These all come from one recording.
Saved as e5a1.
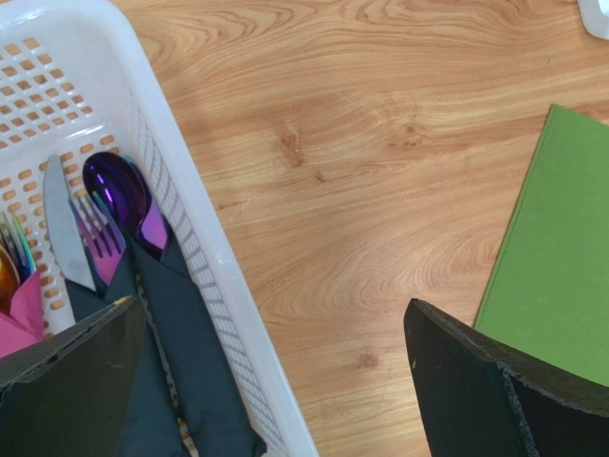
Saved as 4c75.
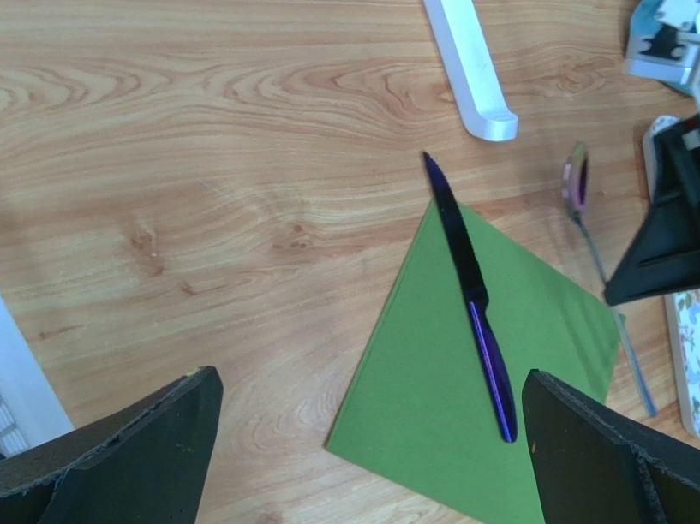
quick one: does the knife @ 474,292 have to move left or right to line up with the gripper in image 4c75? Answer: left
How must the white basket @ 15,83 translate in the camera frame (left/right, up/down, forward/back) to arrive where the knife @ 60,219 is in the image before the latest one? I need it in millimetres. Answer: right 1 mm / down 77 mm / forward 57 mm
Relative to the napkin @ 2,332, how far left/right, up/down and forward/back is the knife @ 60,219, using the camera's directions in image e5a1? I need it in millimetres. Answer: right 30 mm / up 77 mm / forward 19 mm
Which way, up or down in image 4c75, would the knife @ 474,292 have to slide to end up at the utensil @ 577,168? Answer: up
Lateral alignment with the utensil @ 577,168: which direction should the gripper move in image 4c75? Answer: right
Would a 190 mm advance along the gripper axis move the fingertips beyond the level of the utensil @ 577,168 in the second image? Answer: no
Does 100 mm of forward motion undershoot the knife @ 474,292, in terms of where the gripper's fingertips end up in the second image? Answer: yes
